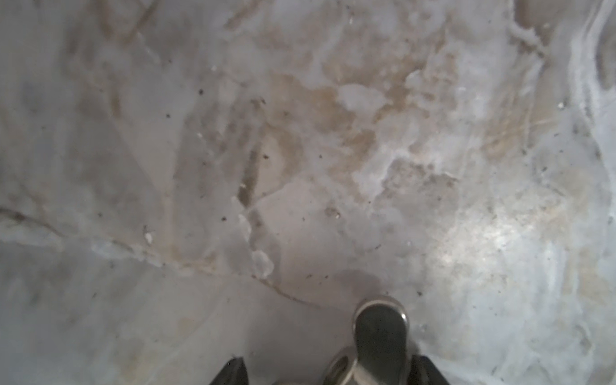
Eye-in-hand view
* **pixel (188, 7) camera depth:** 8 centimetres
* **measured distance pixel (310, 286) to pixel (106, 276):** 7 centimetres
* **pixel (106, 276) distance from viewpoint:** 10 centimetres
* **Euclidean distance pixel (371, 212) to pixel (188, 7):** 7 centimetres
* **pixel (310, 286) depth value:** 9 centimetres
* **real distance pixel (231, 129) to pixel (499, 195):** 8 centimetres
* **pixel (371, 212) depth from viewpoint:** 9 centimetres
* **depth reading for pixel (499, 195):** 8 centimetres
